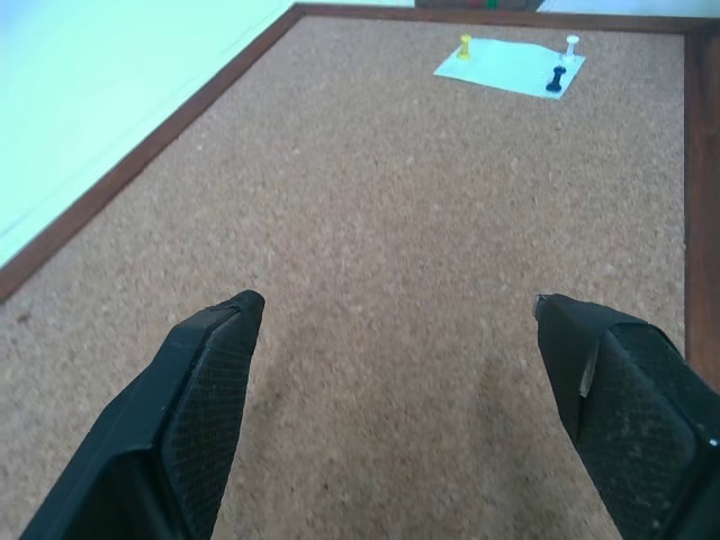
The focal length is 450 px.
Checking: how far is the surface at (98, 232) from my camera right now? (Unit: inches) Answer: about 8.4 in
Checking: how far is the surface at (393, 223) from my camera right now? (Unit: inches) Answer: about 7.6 in
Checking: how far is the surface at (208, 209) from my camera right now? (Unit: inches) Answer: about 8.4 in
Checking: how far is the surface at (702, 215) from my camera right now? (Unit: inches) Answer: about 6.8 in
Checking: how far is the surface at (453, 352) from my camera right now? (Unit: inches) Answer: about 5.9 in
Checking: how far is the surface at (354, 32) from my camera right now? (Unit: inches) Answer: about 12.5 in
